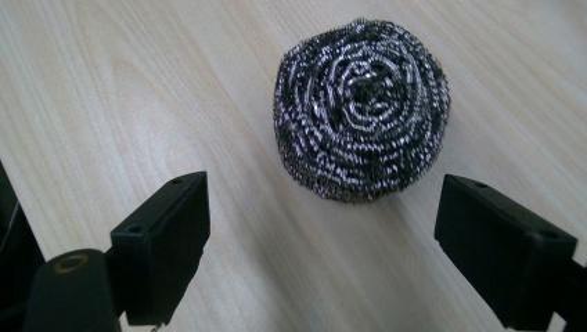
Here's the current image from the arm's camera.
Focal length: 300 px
For a two-finger grasp, how wide is the round steel-wool scourer? Measure in centimeters. Format: JSON -> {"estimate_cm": 6}
distance from camera to the round steel-wool scourer? Measure in centimeters. Format: JSON -> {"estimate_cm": 9}
